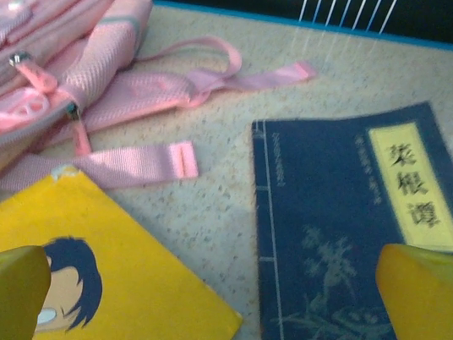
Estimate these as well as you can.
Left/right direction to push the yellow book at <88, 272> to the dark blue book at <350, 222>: right.
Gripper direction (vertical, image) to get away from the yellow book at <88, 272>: up.
